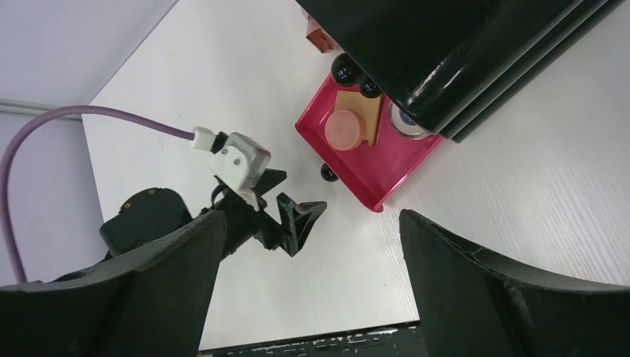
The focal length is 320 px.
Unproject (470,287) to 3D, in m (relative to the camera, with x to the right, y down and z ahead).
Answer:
(0.041, 0.028, 0.084)

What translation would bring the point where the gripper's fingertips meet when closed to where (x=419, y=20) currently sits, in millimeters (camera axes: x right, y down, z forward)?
(76, -128, 73)

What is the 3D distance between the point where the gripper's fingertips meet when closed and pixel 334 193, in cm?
32.7

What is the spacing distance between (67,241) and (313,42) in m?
0.833

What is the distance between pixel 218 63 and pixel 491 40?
50.7cm

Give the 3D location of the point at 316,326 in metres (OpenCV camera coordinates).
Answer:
(0.005, 0.230, 0.502)

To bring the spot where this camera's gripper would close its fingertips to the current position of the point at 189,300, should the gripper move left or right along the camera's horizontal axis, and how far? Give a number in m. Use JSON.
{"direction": "left", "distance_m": 0.039}

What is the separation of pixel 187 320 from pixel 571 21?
31.6cm

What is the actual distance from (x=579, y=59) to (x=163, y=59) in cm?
72.3

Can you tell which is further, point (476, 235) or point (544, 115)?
point (476, 235)

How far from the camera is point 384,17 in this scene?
0.770ft

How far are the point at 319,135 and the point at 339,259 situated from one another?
0.185 m

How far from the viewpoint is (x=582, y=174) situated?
31.9 cm

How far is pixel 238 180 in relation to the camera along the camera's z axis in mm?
299

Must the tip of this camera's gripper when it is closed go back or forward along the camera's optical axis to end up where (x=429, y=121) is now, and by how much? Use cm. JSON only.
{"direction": "forward", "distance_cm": 8.6}

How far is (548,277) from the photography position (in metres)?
0.074

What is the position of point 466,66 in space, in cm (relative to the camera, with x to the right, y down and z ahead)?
(10.5, -7.8, 21.9)

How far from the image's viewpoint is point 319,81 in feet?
1.581

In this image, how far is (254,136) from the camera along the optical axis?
1.832 ft

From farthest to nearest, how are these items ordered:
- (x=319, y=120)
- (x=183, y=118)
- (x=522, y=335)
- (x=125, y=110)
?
1. (x=125, y=110)
2. (x=183, y=118)
3. (x=319, y=120)
4. (x=522, y=335)

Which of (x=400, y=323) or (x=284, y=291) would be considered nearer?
(x=400, y=323)

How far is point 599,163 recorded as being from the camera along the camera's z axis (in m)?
0.311

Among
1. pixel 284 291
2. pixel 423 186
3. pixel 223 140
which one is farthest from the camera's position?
pixel 284 291

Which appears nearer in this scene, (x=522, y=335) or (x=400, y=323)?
(x=522, y=335)

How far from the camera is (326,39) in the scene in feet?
1.419

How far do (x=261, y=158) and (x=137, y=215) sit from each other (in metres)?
0.116

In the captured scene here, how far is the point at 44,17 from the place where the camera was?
25.01 inches
